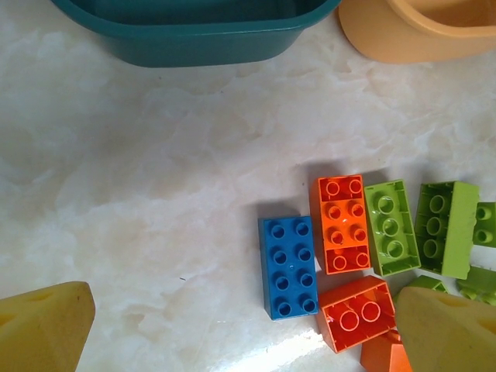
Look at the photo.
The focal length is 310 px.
- A person facing toward the camera: which side of the blue lego @ (287, 239) is the small lime green plastic brick @ (445, 222) on for them, right or left?
- Left.
- Reading the image from its right edge, does the small lime green plastic brick @ (445, 222) come later than the blue lego @ (287, 239)?
- No.
